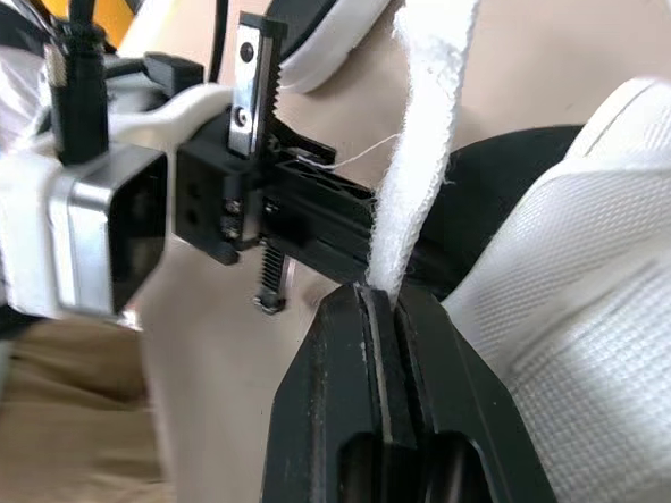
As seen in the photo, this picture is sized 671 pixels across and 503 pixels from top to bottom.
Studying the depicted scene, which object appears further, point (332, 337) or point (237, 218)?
point (237, 218)

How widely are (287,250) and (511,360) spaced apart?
0.10 metres

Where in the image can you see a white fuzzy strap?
[426,150]

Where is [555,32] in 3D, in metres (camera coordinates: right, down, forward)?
(0.084, -0.083, 0.167)

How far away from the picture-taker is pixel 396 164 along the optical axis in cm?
8.3

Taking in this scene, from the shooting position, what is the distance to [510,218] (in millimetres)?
121

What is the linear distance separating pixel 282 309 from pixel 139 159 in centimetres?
11.8

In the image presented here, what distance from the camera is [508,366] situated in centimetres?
8.8

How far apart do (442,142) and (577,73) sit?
0.12m

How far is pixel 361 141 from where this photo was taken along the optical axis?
0.748ft

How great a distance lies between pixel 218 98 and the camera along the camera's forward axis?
0.17 m

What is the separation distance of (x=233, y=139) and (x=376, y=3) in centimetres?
13.5

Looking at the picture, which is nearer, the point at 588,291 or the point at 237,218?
the point at 588,291

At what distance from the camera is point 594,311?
0.246 ft

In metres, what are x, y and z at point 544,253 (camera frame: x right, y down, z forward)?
(0.050, 0.001, 0.107)

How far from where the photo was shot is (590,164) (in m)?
0.11

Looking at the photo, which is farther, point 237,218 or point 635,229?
point 237,218

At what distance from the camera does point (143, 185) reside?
12.4 cm
